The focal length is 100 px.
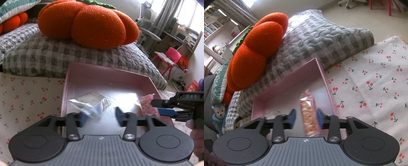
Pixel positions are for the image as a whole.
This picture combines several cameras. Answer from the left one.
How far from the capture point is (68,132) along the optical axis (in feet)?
0.208

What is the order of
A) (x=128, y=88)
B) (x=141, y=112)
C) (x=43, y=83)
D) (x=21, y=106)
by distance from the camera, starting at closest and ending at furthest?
(x=21, y=106), (x=43, y=83), (x=141, y=112), (x=128, y=88)

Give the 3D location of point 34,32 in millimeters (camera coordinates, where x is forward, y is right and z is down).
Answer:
(336, -342, -280)

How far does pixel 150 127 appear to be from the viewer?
6.6 cm

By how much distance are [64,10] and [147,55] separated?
1.769 m

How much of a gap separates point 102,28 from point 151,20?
2163mm

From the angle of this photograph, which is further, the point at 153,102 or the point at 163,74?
the point at 163,74

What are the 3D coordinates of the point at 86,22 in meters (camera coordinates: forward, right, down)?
(0.169, -0.032, -0.139)

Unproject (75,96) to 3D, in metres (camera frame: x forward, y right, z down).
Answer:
(0.204, -0.057, 0.021)

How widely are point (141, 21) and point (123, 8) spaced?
58.3 cm

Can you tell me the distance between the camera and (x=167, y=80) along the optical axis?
4.250 feet

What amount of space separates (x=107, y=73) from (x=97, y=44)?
0.082m

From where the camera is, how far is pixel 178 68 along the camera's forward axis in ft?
3.749

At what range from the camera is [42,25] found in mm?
173

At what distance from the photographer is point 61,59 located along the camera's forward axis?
215mm

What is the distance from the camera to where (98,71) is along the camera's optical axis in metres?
0.248

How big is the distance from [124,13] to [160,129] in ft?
7.256

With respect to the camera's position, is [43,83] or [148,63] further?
[148,63]

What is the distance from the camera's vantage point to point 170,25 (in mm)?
1480

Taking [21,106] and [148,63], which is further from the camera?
[148,63]

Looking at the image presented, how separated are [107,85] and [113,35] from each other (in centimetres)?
13.3

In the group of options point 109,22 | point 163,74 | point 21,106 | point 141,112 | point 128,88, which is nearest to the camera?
point 21,106

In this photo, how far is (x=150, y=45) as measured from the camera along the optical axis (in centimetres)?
172.7
